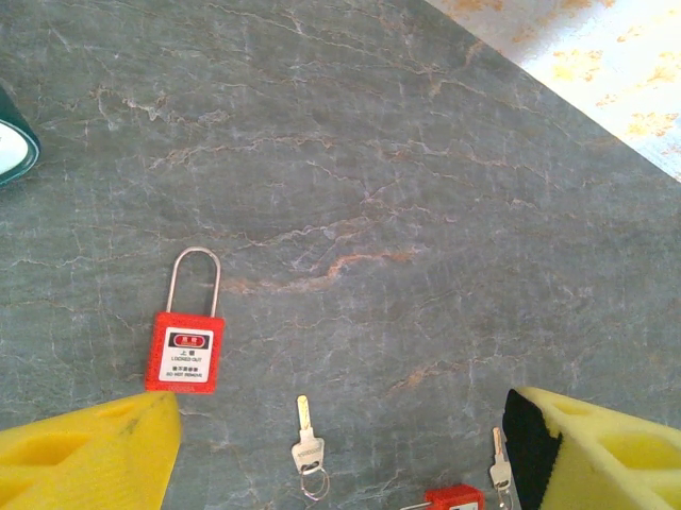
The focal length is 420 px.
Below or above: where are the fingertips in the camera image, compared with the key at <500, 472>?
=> Above
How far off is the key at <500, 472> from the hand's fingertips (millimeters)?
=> About 351 mm
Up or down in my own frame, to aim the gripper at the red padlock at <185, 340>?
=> Down
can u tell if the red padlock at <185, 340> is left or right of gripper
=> Left
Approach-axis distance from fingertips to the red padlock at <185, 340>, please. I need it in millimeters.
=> About 127 mm
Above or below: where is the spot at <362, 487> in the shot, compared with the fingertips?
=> Below
